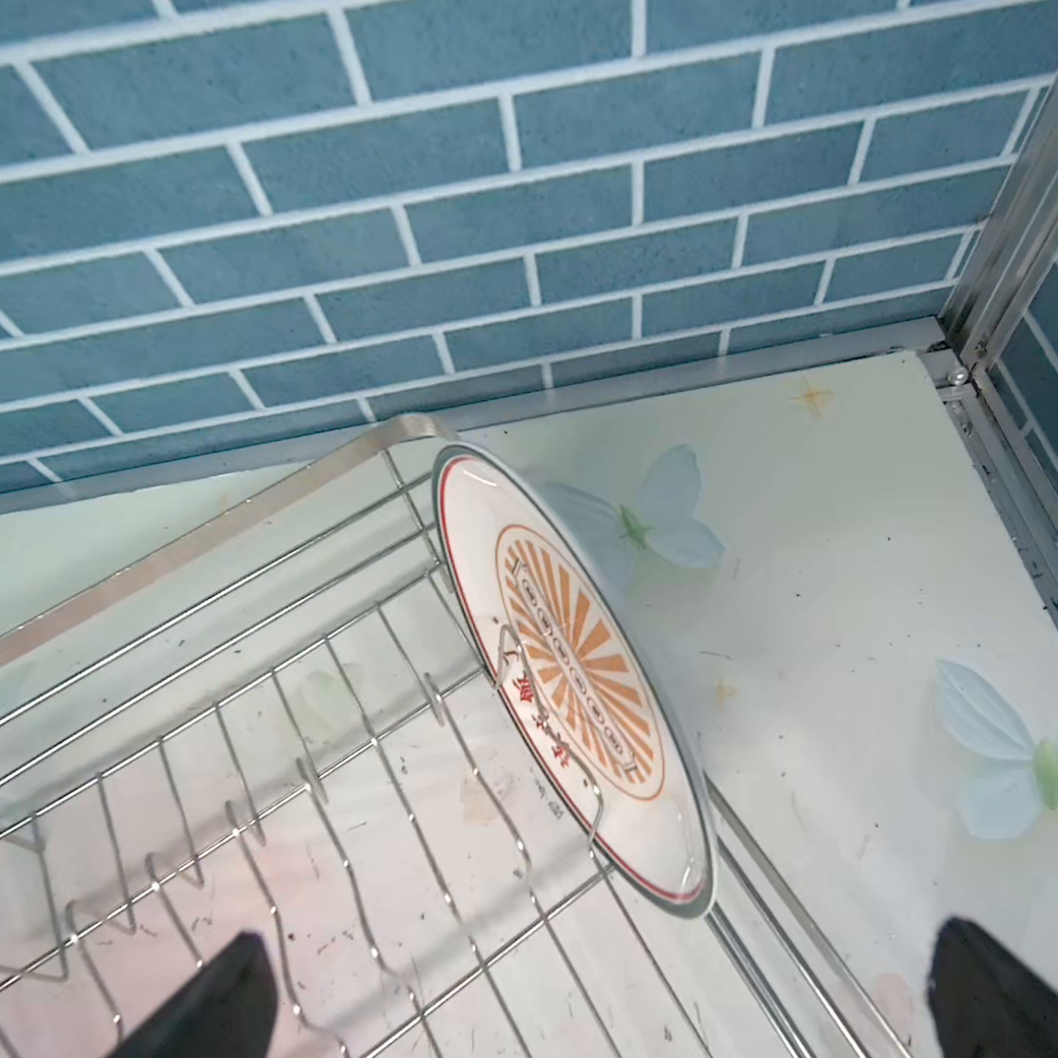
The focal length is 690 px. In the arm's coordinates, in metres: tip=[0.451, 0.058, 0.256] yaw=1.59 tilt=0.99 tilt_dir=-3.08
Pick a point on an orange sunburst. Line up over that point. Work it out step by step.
Orange sunburst: pixel (574, 672)
Going straight down, the gripper lands at: (621, 980)
Error right in the image: about -0.014 m
Error up in the image: about 0.097 m
Image right, in the arm's axes = (cos(yaw), sin(yaw)) = (cos(1.59), sin(1.59)) = (-0.019, 1.000)
Image up, in the arm's axes = (-sin(yaw), cos(yaw)) = (-1.000, -0.019)
Move = error right * image right + error up * image up = -0.014 * (-0.019, 1.000) + 0.097 * (-1.000, -0.019) = (-0.097, -0.016) m
Target = tip + move = (0.451, 0.058) + (-0.097, -0.016) = (0.354, 0.042) m
Length of the move = sqrt((-0.097)^2 + (-0.016)^2) = 0.098 m
Lined up before the move (within 0.02 m)? 0.098 >= 0.02, so no
